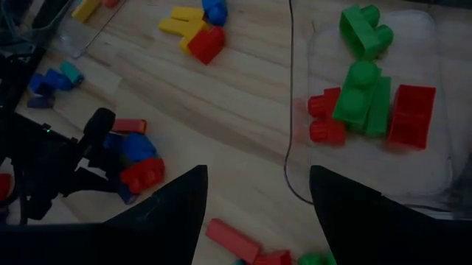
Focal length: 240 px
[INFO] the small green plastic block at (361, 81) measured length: 6.3 centimeters.
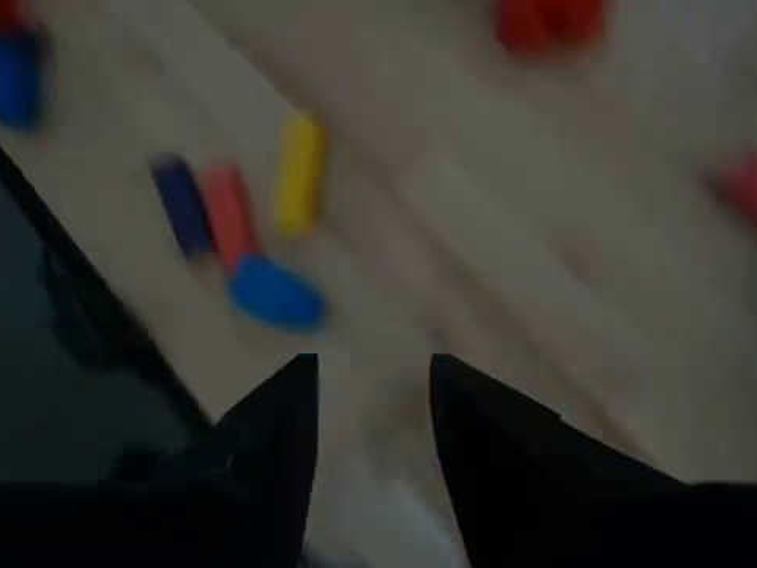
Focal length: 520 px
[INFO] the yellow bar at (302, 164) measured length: 8.2 centimeters.
